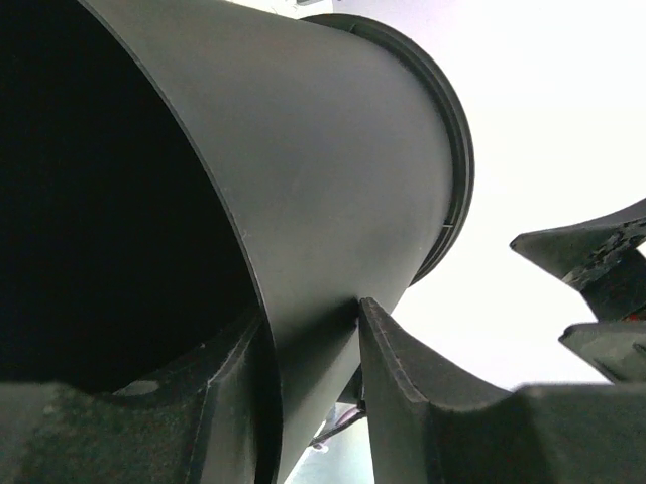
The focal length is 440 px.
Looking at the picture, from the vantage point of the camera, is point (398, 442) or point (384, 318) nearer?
point (398, 442)

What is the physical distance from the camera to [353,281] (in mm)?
143

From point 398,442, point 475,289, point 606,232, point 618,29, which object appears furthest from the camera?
point 475,289

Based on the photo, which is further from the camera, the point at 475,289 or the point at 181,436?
the point at 475,289

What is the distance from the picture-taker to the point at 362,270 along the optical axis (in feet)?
0.49

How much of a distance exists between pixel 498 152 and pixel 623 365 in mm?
549

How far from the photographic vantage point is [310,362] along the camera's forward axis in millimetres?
125

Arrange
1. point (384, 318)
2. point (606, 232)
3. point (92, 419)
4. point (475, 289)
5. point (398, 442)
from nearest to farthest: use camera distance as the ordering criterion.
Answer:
point (92, 419) → point (398, 442) → point (384, 318) → point (606, 232) → point (475, 289)

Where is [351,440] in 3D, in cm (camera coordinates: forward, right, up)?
(70.0, 4.7, -32.3)

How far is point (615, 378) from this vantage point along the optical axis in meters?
0.23

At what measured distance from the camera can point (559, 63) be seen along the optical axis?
65.8 centimetres

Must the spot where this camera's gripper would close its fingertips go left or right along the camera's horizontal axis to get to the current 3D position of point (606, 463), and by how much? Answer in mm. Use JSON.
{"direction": "right", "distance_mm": 22}

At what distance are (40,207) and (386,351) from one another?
0.654 ft

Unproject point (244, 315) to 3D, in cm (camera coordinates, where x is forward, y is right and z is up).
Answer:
(11.9, -2.1, -2.0)

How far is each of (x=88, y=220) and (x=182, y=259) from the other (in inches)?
2.10

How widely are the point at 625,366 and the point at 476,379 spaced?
0.21 metres

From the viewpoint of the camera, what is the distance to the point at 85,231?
22.9 cm

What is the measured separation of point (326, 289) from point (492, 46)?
699mm

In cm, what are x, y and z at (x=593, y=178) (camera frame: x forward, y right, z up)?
(67.6, 42.4, 9.9)

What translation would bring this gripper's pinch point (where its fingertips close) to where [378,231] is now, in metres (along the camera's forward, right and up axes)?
(0.010, 0.022, 0.024)

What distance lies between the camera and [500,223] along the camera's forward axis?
745 mm

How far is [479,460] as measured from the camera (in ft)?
0.16

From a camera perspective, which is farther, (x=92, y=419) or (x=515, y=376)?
(x=515, y=376)

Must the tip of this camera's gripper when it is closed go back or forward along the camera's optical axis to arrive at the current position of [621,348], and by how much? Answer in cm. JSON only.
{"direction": "forward", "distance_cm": 7.8}

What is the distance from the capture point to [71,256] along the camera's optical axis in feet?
0.74

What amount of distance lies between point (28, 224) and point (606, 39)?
753 millimetres

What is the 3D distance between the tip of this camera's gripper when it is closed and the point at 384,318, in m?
0.04
